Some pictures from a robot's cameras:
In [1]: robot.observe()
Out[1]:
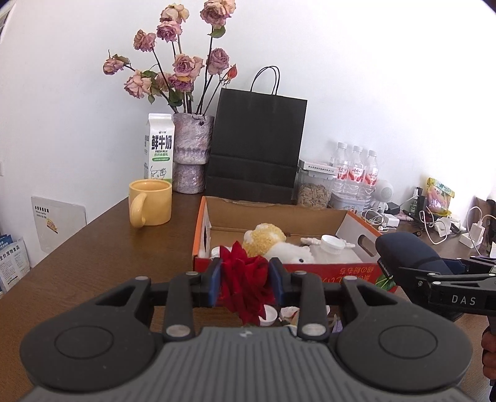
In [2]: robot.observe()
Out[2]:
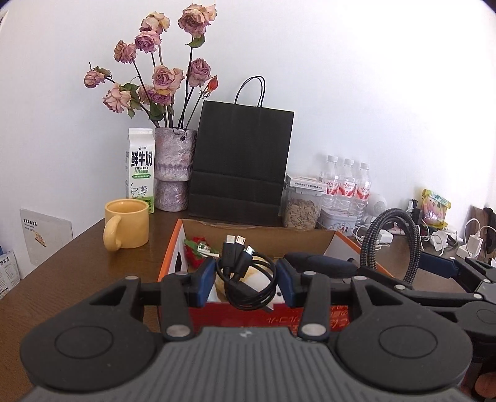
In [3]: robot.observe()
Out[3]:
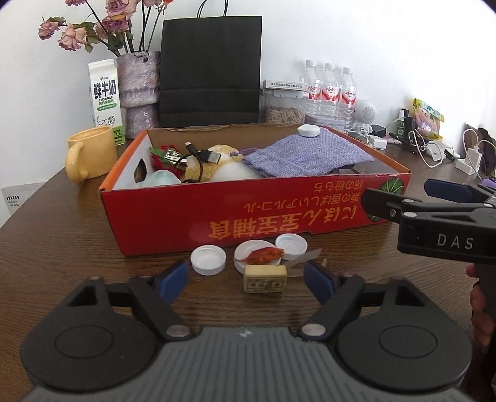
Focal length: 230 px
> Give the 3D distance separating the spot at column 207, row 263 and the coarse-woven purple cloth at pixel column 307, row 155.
14.8 centimeters
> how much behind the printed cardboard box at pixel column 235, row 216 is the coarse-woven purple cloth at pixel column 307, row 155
3.8 centimeters
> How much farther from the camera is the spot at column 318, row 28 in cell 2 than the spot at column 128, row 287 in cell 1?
51.0 centimeters
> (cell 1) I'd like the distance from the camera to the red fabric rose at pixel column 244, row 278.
13.6 centimeters
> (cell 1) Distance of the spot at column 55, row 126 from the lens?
71.1 centimeters
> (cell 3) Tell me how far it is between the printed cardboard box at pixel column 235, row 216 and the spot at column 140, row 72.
50.5 centimeters
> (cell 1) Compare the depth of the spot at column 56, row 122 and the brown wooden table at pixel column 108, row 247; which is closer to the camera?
the brown wooden table at pixel column 108, row 247
